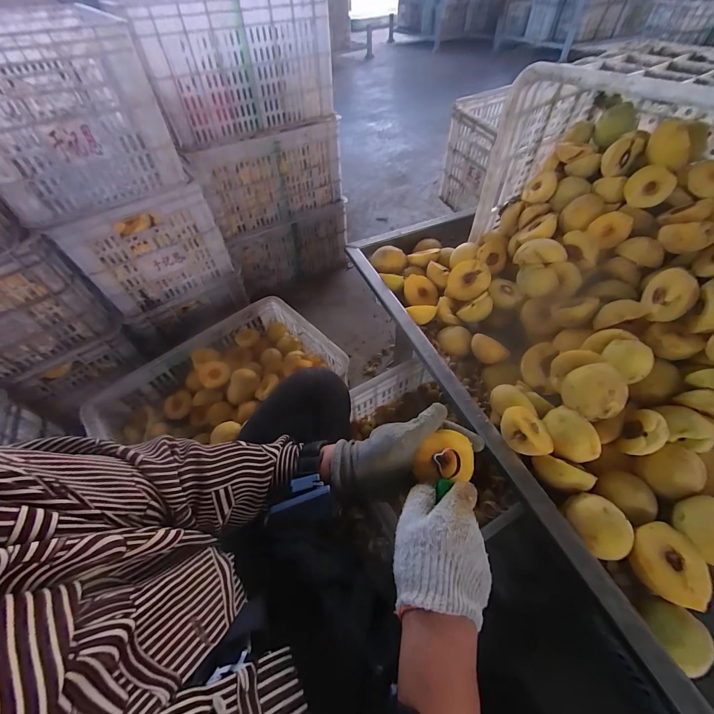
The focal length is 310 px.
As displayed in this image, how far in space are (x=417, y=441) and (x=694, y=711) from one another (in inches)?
12.75

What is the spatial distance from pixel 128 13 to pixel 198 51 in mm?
136

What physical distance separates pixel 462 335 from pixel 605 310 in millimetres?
210

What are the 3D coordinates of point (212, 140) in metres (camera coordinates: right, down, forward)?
(-0.408, -0.608, 0.881)

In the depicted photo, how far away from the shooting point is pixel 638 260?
515 millimetres

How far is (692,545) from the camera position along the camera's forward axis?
0.354 metres

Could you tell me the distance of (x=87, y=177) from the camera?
25.31 inches

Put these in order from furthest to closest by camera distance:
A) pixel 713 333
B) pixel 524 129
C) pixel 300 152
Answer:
pixel 300 152 → pixel 524 129 → pixel 713 333

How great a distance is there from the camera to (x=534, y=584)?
64.1 centimetres

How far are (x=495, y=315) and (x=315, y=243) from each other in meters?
0.878

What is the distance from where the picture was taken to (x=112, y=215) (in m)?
0.704

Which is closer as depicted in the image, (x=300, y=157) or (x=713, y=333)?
(x=713, y=333)

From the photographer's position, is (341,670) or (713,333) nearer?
(341,670)

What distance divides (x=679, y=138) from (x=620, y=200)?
0.098m

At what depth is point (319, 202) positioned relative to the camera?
1169 millimetres

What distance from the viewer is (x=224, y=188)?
96.1 cm

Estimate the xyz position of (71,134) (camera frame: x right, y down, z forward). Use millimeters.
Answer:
(-540, -422, 592)

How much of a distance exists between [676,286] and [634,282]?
91 millimetres

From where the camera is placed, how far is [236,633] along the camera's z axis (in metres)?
0.244

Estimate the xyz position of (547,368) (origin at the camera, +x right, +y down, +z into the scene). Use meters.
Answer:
(0.297, 0.017, 0.487)

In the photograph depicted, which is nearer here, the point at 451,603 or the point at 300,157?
the point at 451,603

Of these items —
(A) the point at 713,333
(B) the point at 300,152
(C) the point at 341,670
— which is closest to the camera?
(C) the point at 341,670

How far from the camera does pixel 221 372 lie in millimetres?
779
